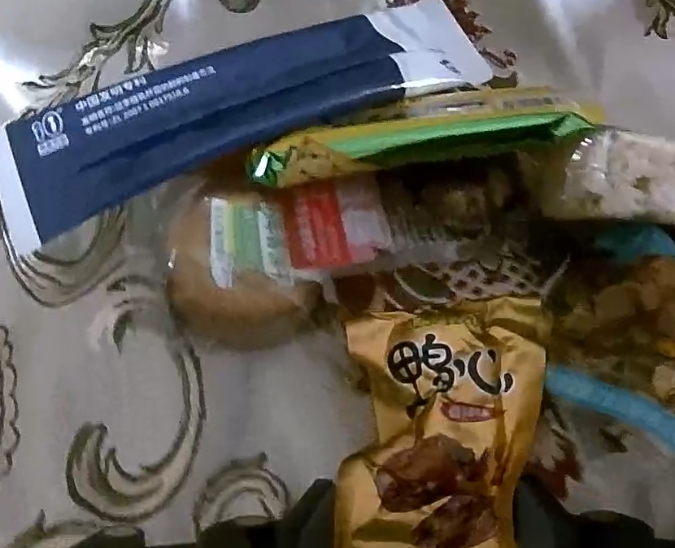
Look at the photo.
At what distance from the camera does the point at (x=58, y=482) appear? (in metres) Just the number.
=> 0.161
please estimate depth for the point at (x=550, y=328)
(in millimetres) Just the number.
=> 173
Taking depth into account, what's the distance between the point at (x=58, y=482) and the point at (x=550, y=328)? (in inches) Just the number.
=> 6.2
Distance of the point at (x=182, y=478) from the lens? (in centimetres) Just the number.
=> 16.5
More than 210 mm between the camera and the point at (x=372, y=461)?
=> no
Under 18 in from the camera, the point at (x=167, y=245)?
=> yes
